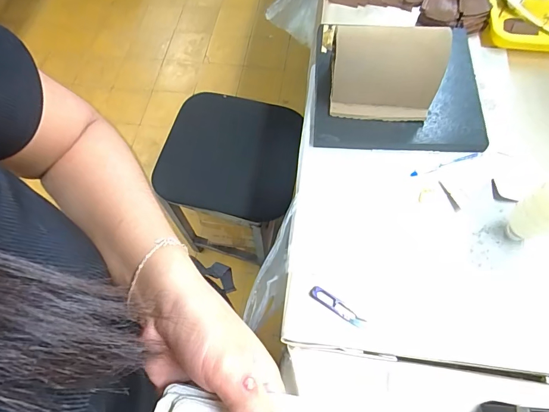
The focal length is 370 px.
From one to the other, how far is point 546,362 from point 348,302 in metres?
0.28

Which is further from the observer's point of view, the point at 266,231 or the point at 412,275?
the point at 266,231

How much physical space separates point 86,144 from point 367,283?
0.43 m

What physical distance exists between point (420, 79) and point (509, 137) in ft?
0.68

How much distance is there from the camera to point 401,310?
1.831 ft

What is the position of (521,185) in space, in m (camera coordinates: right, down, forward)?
(0.412, -0.034, 0.620)

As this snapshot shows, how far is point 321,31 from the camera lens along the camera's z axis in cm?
79.8

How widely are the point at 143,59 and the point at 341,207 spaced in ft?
5.36

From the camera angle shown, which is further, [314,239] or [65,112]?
[314,239]

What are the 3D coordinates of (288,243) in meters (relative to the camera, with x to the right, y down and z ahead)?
(0.023, 0.062, 0.618)

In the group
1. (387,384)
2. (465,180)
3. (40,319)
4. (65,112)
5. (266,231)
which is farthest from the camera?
(266,231)

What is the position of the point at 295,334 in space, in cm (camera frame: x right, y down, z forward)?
(3.1, 19.0, 55.2)

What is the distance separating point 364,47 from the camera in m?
0.62

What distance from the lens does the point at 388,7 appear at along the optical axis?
83.5 centimetres

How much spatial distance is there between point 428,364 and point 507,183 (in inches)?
13.04

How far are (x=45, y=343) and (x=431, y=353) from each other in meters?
0.52

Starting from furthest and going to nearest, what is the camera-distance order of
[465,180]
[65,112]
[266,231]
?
[266,231], [465,180], [65,112]

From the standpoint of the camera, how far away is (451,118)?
2.231 ft

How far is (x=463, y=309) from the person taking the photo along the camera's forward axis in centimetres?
55.8

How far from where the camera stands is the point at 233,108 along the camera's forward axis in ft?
3.33

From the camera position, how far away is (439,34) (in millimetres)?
589

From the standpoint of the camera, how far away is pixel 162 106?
1714 mm

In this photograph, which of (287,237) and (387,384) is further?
(287,237)
